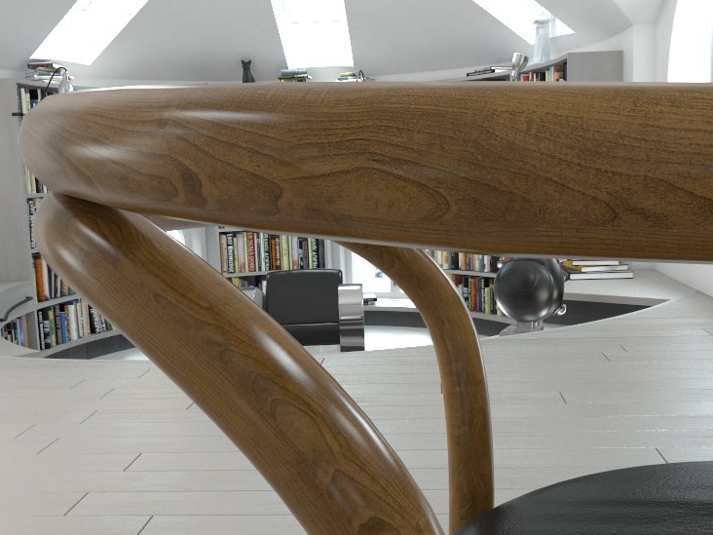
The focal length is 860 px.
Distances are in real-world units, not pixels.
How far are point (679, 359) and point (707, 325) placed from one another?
25.2 inches

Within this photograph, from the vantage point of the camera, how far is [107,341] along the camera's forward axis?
22.2ft

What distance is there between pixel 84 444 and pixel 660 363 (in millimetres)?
1856

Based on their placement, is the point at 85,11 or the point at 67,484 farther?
the point at 85,11

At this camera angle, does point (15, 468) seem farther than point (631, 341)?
No

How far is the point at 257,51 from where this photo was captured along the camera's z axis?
7.34 m

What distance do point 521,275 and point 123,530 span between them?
2.64m

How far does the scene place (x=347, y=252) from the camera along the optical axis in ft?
26.3

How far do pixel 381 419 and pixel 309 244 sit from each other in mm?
5267

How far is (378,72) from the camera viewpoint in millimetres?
7575

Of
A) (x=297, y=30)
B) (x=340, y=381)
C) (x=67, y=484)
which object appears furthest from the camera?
(x=297, y=30)

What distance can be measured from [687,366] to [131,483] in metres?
1.84

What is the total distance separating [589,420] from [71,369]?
1873 millimetres

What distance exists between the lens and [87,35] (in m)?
6.80

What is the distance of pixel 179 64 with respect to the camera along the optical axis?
7.28 m

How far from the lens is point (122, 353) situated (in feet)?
22.3

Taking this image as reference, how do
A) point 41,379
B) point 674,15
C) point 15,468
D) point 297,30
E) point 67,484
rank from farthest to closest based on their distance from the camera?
point 297,30, point 674,15, point 41,379, point 15,468, point 67,484

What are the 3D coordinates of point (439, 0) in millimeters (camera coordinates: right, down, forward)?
(626, -2001, 6502)

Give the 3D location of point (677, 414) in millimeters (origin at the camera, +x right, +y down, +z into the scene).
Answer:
(870, 399, 2322)

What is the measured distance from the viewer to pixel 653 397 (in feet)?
8.21

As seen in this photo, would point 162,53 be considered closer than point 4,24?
No

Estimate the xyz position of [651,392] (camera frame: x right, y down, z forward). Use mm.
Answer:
(878, 372, 2553)

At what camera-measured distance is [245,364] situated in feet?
0.72
